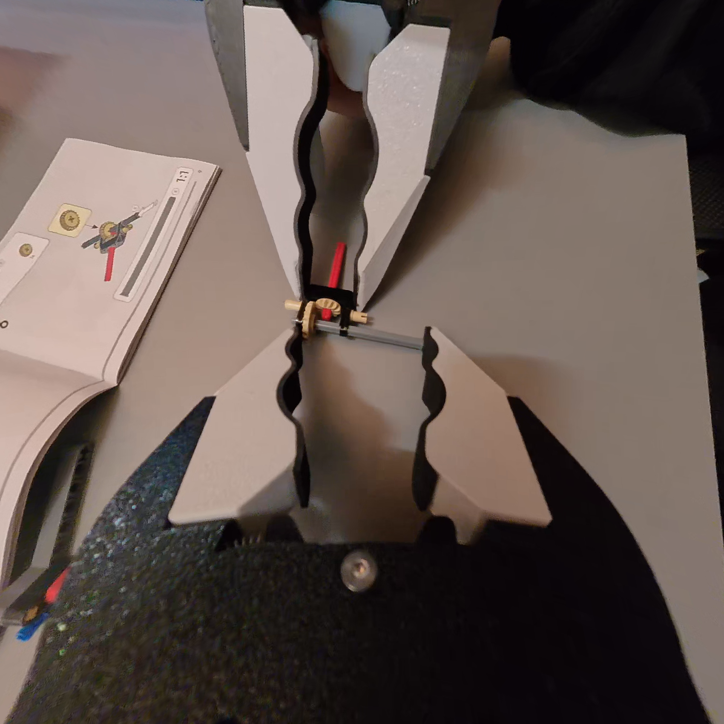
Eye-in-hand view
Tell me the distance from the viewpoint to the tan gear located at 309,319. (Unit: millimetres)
143 mm.

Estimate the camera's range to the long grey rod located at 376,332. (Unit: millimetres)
146 mm.

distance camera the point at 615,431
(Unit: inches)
5.4 in.

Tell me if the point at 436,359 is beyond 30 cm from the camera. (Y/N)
N.

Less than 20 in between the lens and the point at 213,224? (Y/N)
Y.

